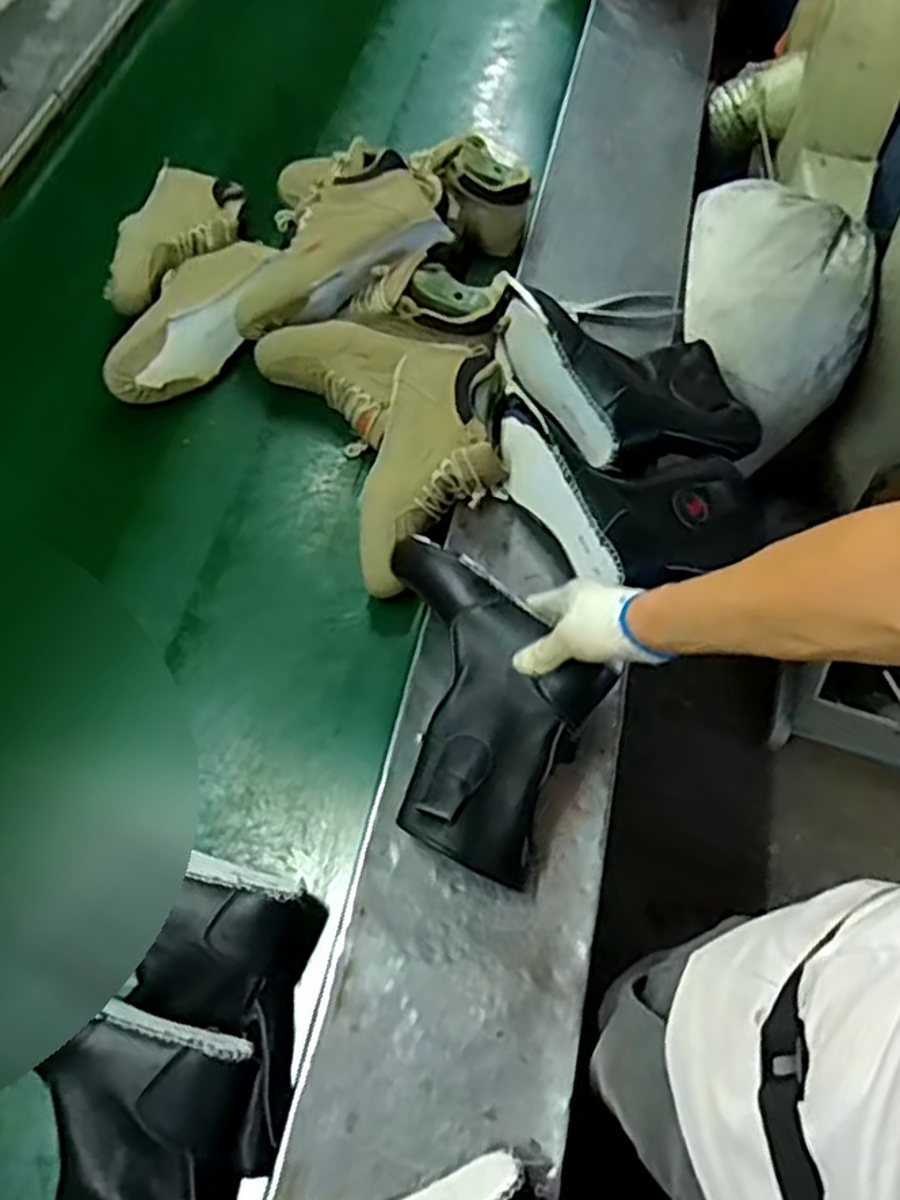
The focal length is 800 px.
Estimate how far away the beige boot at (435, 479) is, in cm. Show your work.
Endpoints: (457, 348), (390, 598)
Actual size ≈ 29.8 cm
Apparent size = √((457 - 390)² + (598 - 348)²) = 259 px
Depth = focal length × actual size / apparent size = 800 × 29.8 / 259 = 92.0 cm
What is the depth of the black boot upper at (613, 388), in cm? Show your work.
Endpoints: (501, 349), (760, 437)
Actual size ≈ 33.7 cm
Apparent size = √((760 - 501)² + (437 - 349)²) = 274 px
Depth = focal length × actual size / apparent size = 800 × 33.7 / 274 = 98.4 cm
